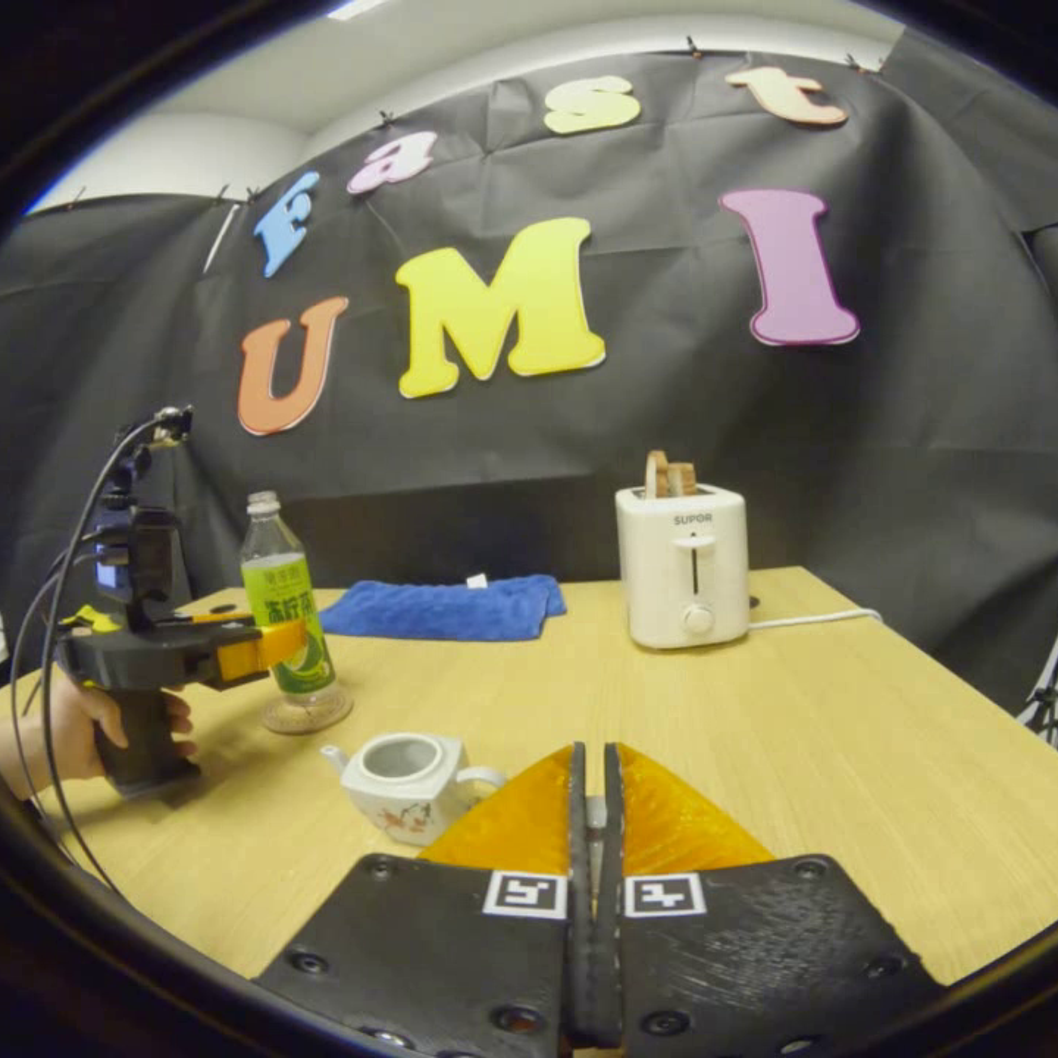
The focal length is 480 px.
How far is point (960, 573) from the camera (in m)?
0.587
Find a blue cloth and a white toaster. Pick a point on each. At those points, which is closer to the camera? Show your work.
Blue cloth: at (393, 612), depth ≈ 62.3 cm
White toaster: at (679, 531), depth ≈ 45.4 cm
Compare the depths: 45.4 < 62.3
Closer to the camera: white toaster
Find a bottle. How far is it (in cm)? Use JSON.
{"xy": [275, 570], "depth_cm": 32.3}
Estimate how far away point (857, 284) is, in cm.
49.7
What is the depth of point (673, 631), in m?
0.479
